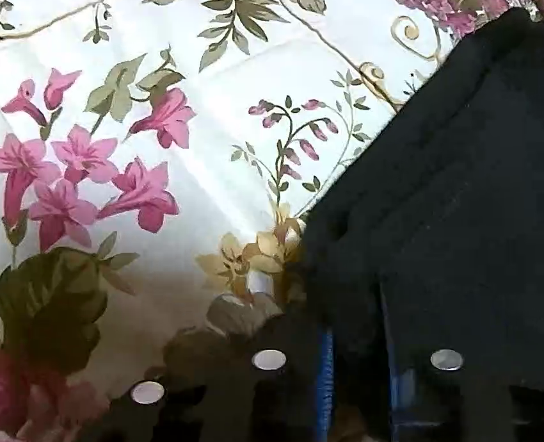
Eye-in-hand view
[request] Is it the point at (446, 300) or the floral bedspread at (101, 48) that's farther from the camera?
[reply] point at (446, 300)
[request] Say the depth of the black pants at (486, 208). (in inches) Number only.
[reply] 5.9
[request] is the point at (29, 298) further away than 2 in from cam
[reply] Yep.
